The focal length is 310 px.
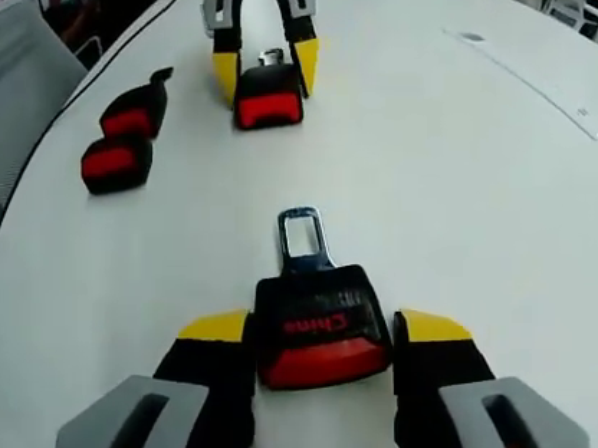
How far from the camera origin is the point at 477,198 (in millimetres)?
178

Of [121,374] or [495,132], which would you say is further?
[495,132]

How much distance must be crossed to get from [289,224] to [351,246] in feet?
0.124

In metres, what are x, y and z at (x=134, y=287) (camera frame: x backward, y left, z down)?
(-0.157, 0.095, 0.040)

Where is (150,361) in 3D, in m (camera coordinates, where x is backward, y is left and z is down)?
(-0.131, 0.075, 0.073)

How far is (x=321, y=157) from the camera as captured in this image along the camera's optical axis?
0.212 metres

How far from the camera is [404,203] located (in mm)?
182

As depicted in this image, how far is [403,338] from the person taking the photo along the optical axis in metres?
0.094

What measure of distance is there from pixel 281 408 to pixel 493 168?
0.210 meters

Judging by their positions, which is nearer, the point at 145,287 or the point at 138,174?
the point at 145,287

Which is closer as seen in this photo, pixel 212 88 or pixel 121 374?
pixel 121 374

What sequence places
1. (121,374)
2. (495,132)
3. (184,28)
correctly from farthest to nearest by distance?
(184,28) → (495,132) → (121,374)

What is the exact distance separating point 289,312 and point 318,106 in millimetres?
196

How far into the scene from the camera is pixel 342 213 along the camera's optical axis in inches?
7.11

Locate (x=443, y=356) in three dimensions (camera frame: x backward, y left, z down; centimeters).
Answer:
(-7.7, -4.2, 4.1)

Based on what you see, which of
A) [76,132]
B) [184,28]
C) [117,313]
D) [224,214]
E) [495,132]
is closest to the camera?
[117,313]

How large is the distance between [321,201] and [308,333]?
0.318 ft

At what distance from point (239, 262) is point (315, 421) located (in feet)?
0.305

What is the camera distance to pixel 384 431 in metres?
0.107

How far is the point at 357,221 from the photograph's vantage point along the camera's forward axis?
0.177 metres

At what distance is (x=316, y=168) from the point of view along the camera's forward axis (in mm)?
205

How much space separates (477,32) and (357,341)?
55.9 cm

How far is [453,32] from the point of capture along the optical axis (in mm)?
386
